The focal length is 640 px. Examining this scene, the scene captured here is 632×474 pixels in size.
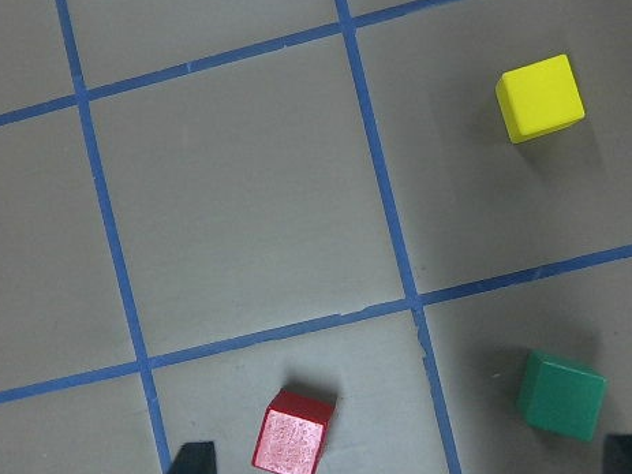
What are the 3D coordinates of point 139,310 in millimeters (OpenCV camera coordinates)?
(-150, 63, 560)

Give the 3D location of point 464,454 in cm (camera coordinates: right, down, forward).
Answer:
(12.4, 18.1, 52.8)

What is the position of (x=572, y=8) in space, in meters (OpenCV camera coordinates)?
(0.203, -0.181, 0.489)

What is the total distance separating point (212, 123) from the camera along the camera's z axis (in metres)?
0.539

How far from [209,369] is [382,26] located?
321 mm

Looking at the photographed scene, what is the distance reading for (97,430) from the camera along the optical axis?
573 millimetres

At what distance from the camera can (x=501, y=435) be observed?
0.523 metres

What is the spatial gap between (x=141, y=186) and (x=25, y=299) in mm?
144

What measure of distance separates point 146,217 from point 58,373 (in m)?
0.158

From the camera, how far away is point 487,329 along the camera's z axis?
1.701 ft

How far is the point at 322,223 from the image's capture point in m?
0.532

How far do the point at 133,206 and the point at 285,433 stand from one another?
0.747 feet

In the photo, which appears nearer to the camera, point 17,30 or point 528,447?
point 528,447

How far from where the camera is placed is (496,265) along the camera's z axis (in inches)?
20.24

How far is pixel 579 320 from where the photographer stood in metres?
0.507

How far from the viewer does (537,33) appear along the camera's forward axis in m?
0.495

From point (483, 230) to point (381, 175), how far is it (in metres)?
0.095

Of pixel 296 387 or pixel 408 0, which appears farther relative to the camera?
pixel 296 387

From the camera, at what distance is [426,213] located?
0.519 metres

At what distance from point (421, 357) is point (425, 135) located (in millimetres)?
183
